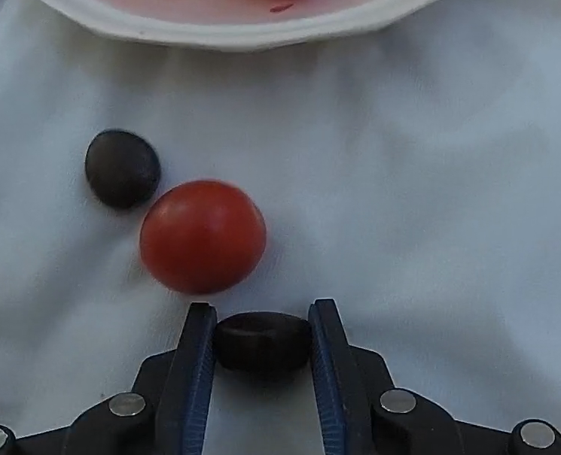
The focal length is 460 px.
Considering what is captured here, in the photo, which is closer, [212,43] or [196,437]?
[196,437]

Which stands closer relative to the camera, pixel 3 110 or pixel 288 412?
pixel 288 412

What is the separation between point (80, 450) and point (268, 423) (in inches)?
2.32

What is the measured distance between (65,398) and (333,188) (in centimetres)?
9.9

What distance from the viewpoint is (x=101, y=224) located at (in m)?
0.130

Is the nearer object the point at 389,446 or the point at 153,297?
the point at 389,446

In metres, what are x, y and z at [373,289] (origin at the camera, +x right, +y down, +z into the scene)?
(0.024, 0.017, 0.120)

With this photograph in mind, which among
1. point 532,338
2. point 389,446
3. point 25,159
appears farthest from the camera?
point 25,159

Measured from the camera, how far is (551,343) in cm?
10.9

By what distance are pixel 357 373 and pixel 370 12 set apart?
95 mm

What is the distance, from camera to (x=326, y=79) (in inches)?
5.37

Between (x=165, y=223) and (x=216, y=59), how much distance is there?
2.35 inches

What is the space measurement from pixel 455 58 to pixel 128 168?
106mm

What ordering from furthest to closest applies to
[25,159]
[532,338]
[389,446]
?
[25,159], [532,338], [389,446]

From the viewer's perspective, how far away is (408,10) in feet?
0.380

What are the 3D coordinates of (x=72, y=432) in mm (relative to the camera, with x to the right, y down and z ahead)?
(-36, 36, 69)

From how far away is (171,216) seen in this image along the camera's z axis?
0.372 ft

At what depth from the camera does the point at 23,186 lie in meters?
0.132

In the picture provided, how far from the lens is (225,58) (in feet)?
0.459

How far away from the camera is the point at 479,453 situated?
69 mm

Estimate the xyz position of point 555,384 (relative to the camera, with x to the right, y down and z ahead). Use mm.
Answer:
(75, 44, 105)

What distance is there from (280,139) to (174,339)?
6.4cm

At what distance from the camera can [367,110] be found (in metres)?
0.133
